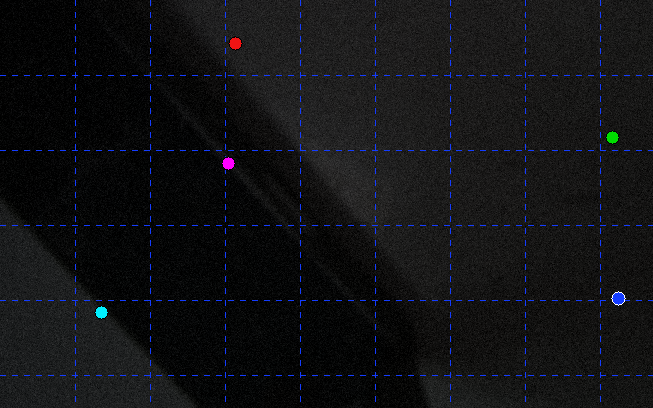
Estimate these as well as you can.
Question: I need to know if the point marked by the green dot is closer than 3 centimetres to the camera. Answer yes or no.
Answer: no

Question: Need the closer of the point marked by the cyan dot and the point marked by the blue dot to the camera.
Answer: the point marked by the blue dot

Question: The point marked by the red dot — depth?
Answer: 9 centimetres

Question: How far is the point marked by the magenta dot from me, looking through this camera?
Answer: 9 centimetres

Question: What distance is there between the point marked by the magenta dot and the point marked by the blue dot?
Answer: 9 centimetres

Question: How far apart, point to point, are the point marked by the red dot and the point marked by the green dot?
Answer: 8 centimetres

